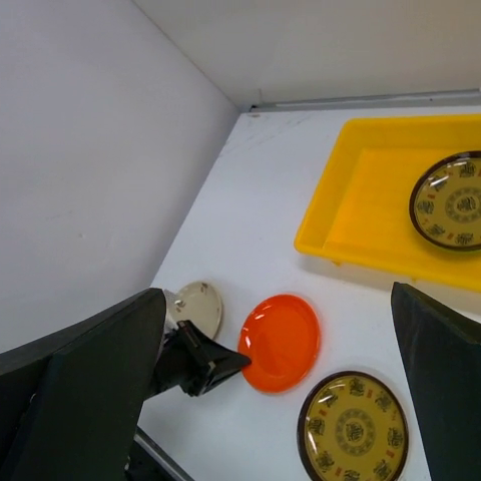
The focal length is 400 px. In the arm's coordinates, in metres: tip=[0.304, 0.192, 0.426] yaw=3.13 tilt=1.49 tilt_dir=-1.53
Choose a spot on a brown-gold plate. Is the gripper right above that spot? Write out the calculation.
Brown-gold plate: at (353, 428)
Where the gripper would land: (475, 433)
Error right in the image ≈ -0.142 m
Error up in the image ≈ 0.018 m
Image right, in the arm's axes = (cos(yaw), sin(yaw)) = (cos(3.13), sin(3.13)) = (-1.000, 0.012)
Image up, in the arm's axes = (-sin(yaw), cos(yaw)) = (-0.012, -1.000)
Move = error right × image right + error up × image up = -0.142 × (-1.000, 0.012) + 0.018 × (-0.012, -1.000) = (0.142, -0.020) m
Goal = tip + move = (0.304, 0.192) + (0.142, -0.020) = (0.446, 0.172) m
Distance to move = √(0.142² + (-0.020)²) = 0.143 m
Lined up (within 0.02 m)? 0.143 ≥ 0.02, so no
